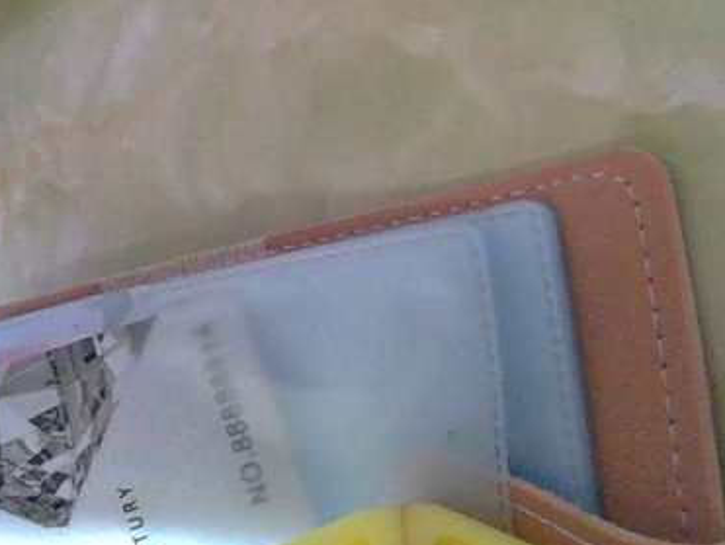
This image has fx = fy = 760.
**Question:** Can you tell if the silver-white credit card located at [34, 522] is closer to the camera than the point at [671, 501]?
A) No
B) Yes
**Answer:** A

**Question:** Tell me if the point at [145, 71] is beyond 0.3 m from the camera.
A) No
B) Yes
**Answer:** A

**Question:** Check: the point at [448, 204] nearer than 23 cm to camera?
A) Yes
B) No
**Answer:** A

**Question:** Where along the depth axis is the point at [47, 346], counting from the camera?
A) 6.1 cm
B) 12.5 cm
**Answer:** B

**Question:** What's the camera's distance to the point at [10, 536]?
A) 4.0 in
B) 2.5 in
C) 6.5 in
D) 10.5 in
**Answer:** A

